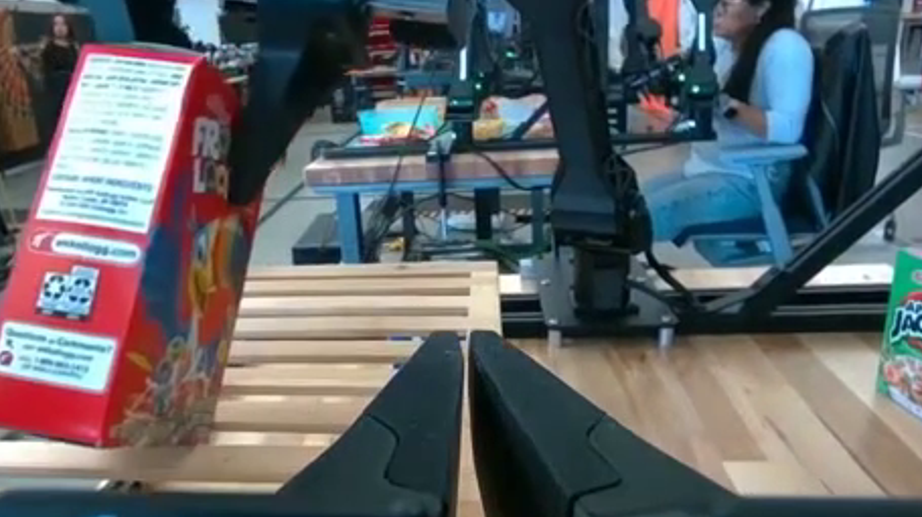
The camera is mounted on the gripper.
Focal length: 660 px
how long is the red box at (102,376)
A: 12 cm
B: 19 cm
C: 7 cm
A: 12 cm
